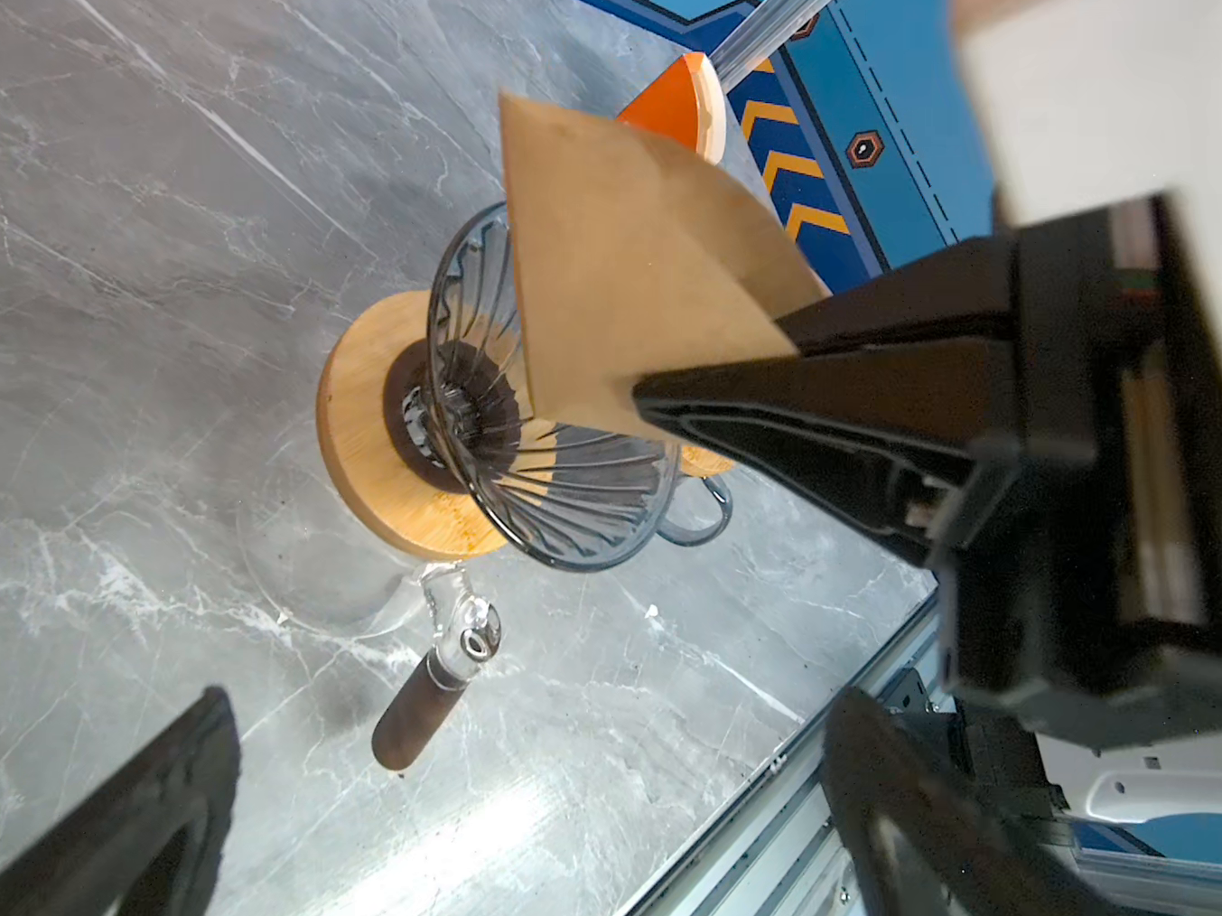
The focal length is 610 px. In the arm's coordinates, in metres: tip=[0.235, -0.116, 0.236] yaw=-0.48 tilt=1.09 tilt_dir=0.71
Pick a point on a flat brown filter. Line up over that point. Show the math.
Flat brown filter: pixel (628, 261)
Where the gripper would land: (214, 733)
Gap right in the picture: about 0.023 m
Gap up in the picture: about 0.091 m
Picture right, in the arm's axes = (cos(yaw), sin(yaw)) = (cos(-0.48), sin(-0.48)) = (0.887, -0.462)
Picture up, in the arm's axes = (-sin(yaw), cos(yaw)) = (0.462, 0.887)
Move = gap right * picture right + gap up * picture up = 0.023 * (0.887, -0.462) + 0.091 * (0.462, 0.887) = (0.062, 0.070) m
Goal = tip + move = (0.235, -0.116) + (0.062, 0.070) = (0.297, -0.046) m
Length of the move = sqrt(0.062^2 + 0.070^2) = 0.094 m
Lined up already (within 0.02 m)? 0.094 >= 0.02, so no
